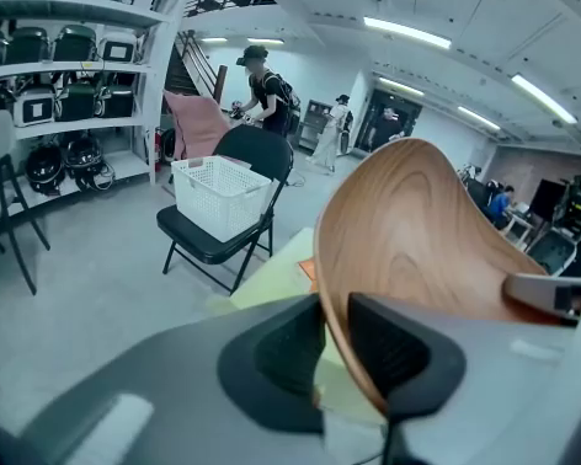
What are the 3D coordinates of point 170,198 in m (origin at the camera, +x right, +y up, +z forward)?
(-1.053, 0.258, 1.534)

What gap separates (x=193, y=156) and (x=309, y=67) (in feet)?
13.396

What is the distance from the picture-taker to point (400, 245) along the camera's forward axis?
145 millimetres

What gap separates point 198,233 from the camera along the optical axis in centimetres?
72.8

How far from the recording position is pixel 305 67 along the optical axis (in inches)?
136.26

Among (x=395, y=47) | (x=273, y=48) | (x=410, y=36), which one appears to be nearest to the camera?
(x=410, y=36)

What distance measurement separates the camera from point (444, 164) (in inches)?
4.99

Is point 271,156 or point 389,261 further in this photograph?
point 271,156

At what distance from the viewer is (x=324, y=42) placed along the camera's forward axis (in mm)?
2799

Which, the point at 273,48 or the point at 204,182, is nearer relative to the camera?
the point at 204,182

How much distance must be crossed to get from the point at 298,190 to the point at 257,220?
5.238ft

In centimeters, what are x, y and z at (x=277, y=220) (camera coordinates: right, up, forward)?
(-11.8, 10.4, 170.3)

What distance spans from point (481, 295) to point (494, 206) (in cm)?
403.3

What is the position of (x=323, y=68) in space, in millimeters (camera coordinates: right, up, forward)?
(577, 3854, 3307)

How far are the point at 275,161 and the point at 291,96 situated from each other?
1385 mm

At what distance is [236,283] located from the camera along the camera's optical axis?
920mm

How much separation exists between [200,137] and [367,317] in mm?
1605

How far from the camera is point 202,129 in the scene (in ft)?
4.059

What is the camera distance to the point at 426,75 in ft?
8.433

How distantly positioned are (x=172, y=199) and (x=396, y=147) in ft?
5.904

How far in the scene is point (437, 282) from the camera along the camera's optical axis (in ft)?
0.446

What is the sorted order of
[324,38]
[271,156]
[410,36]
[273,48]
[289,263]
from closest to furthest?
[289,263] → [271,156] → [410,36] → [324,38] → [273,48]
